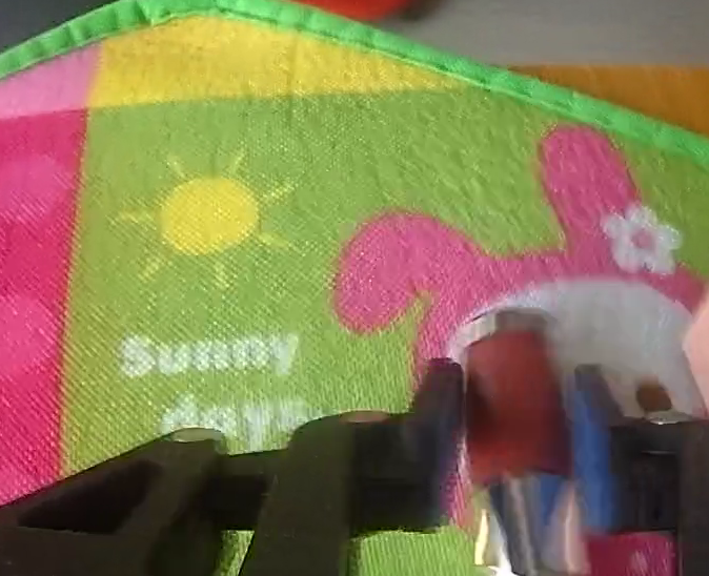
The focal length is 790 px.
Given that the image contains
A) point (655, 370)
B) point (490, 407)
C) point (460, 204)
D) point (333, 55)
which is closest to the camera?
point (490, 407)

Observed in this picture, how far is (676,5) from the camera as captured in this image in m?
1.195

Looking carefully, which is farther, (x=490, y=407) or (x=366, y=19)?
(x=366, y=19)

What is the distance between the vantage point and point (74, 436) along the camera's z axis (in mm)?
169

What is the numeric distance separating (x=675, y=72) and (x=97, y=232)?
19.4 cm

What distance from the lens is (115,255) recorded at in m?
0.196

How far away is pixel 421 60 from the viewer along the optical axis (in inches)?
9.42

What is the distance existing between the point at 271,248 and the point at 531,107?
0.300ft

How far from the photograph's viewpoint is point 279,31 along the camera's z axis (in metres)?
0.244

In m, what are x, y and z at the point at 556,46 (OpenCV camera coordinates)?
(0.302, -0.365, 1.125)

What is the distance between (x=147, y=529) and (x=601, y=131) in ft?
0.621

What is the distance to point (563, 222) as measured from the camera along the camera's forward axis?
0.205m

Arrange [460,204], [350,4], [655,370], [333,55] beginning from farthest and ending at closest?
[350,4]
[333,55]
[460,204]
[655,370]

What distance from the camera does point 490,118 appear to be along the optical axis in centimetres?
22.6

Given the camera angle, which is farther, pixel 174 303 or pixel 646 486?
pixel 174 303

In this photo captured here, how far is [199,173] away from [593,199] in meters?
0.109

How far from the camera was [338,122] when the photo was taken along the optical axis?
0.223 metres

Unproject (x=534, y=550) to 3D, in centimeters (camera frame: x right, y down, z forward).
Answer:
(2.9, 4.5, 12.6)

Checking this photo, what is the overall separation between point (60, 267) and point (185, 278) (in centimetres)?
3.4

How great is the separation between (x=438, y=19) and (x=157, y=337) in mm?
1057

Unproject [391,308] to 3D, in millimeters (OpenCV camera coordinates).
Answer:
(9, 5, 190)

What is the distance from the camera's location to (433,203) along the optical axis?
20.7cm

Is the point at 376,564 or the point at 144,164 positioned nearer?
the point at 376,564
